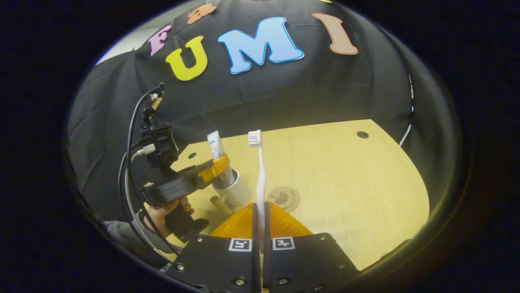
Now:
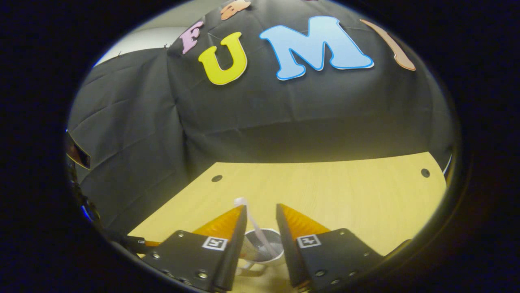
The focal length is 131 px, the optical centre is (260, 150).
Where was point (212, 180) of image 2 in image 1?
[188, 157]
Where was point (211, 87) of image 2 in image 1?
[178, 83]
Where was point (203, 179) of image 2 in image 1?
[182, 158]
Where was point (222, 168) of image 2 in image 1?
[195, 147]
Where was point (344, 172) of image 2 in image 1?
[285, 135]
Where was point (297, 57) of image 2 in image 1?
[245, 56]
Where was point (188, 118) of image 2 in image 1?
[159, 111]
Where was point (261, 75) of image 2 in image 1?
[219, 70]
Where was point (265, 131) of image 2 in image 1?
[224, 113]
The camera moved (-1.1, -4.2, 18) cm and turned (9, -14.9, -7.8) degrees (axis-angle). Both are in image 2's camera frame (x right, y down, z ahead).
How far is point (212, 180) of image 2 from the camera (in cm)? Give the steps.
In image 1: (188, 157)
Lens distortion: too large to triangulate
Depth by eye ≈ 55.3 cm
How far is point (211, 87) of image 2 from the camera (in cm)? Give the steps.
In image 1: (178, 83)
Lens distortion: too large to triangulate
Depth by eye ≈ 59.5 cm
